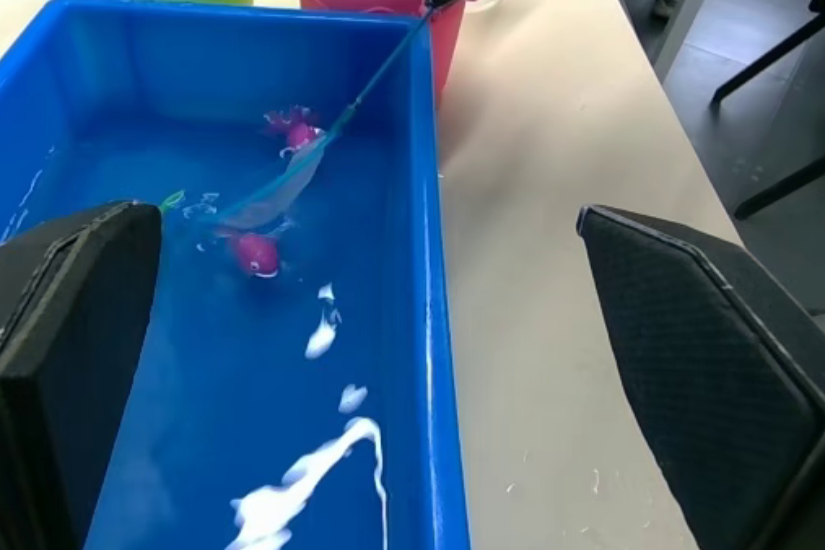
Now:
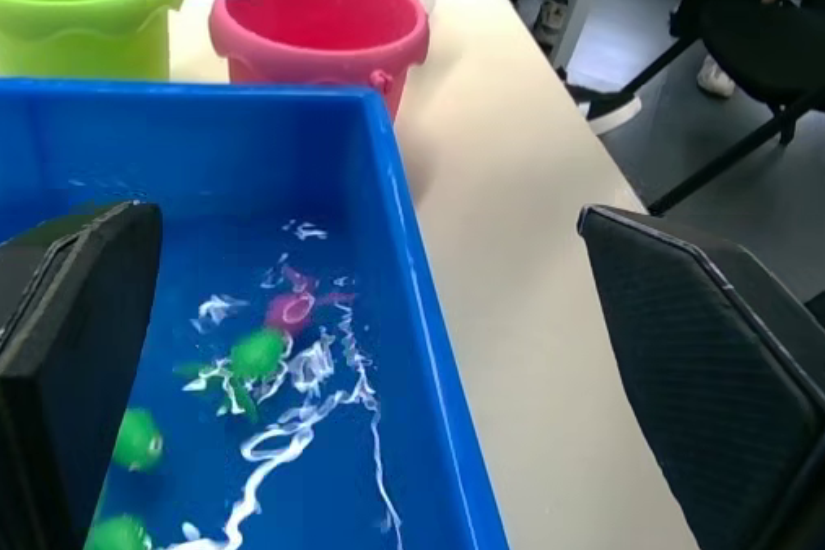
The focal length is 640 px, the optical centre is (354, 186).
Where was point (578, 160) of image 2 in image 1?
[639, 111]
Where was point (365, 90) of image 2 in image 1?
[412, 19]
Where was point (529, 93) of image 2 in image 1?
[598, 48]
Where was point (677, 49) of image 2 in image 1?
[815, 26]
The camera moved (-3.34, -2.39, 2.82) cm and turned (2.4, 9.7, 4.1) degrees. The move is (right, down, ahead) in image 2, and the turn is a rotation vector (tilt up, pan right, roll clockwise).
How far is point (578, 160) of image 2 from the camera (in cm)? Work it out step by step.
In image 1: (639, 111)
Lens distortion: small
With the camera's turn undone = (639, 111) rotated by (-2.4, -9.7, -4.1) degrees = (512, 126)
Parallax in x = 512 - 578 = -66 px
Pixels from centre = 512 - 354 = 158 px
Depth = (focal length * move right - pixels from centre * move ahead) / parallax = (640 * (-3.34) - 158 * 2.82) / (-66) = (-2137.6 - 445.56) / (-66) = -2583.16 / (-66) = 39.1 cm
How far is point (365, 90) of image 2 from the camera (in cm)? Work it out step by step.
In image 1: (412, 19)
Lens distortion: small
With the camera's turn undone = (412, 19) rotated by (-2.4, -9.7, -4.1) degrees = (292, 47)
Parallax in x = 292 - 365 = -73 px
Pixels from centre = 292 - 354 = -62 px
Depth = (focal length * move right - pixels from centre * move ahead) / parallax = (640 * (-3.34) - (-62) * 2.82) / (-73) = (-2137.6 - (-174.84)) / (-73) = -1962.76 / (-73) = 26.9 cm
